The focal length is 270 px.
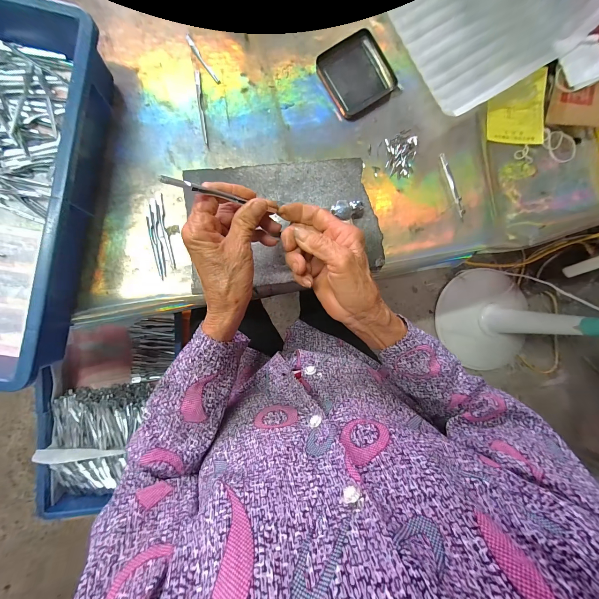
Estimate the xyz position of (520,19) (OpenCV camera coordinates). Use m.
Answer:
(0.382, -0.485, 0.463)

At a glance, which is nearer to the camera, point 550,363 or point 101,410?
point 101,410

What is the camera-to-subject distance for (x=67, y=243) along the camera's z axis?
315 millimetres

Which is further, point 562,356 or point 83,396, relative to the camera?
point 562,356

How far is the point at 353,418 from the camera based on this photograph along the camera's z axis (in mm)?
237

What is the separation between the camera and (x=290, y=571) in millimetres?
145

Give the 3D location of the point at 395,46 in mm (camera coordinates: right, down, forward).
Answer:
(151, -397, 419)

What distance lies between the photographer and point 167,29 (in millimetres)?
390

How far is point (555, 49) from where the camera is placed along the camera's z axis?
0.459 metres

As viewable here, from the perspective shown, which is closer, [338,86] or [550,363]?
[338,86]

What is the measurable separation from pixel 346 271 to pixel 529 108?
53.1 cm

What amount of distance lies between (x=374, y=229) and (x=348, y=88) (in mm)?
245

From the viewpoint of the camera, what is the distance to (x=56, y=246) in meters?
0.299

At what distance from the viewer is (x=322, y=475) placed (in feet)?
0.640

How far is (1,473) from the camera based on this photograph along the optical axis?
88.6 centimetres

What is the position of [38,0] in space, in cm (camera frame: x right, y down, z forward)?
(-29.9, -34.3, 30.7)

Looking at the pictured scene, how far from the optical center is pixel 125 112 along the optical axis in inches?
15.03

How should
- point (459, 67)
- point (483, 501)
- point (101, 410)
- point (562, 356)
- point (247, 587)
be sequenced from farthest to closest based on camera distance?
1. point (562, 356)
2. point (101, 410)
3. point (459, 67)
4. point (483, 501)
5. point (247, 587)

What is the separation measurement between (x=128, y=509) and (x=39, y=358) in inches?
8.19

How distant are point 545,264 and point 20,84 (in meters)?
1.476

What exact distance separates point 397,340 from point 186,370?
20.1 cm

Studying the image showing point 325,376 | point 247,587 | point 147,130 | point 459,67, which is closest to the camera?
point 247,587

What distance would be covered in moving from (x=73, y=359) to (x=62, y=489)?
0.937 feet
